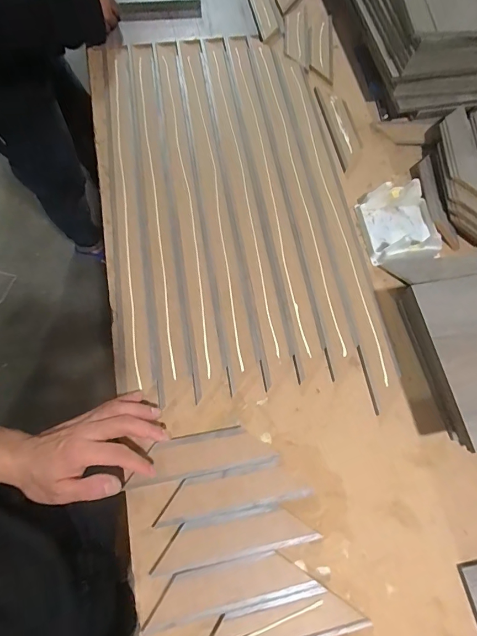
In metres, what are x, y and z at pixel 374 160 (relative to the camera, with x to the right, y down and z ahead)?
(0.223, -0.258, 0.626)

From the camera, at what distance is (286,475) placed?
0.455m

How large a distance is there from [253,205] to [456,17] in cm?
37.7

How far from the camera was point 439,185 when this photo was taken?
582 mm

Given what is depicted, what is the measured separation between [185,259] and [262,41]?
0.435 metres

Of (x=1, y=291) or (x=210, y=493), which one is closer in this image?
(x=210, y=493)

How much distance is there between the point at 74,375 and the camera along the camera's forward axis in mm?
1426

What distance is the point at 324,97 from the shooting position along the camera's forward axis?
25.73 inches

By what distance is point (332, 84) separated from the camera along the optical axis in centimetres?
65.7

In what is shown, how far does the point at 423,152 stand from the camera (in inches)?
24.86

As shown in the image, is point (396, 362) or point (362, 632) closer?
point (362, 632)

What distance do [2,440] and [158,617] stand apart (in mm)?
244

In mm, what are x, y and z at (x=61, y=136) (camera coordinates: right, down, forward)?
(-494, -505, 1062)

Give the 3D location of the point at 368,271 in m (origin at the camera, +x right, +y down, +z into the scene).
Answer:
(0.193, -0.068, 0.564)

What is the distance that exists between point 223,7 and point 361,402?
852 mm

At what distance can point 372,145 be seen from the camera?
0.631m

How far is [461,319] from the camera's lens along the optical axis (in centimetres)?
43.3

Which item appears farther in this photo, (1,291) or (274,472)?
(1,291)

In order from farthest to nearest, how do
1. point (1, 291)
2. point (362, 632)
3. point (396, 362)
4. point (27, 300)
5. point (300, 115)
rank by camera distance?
point (27, 300), point (1, 291), point (300, 115), point (396, 362), point (362, 632)

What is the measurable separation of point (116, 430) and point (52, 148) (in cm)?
100.9

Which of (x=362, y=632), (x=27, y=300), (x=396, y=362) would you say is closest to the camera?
(x=362, y=632)

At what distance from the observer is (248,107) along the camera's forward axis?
65.3cm

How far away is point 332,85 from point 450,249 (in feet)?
1.138
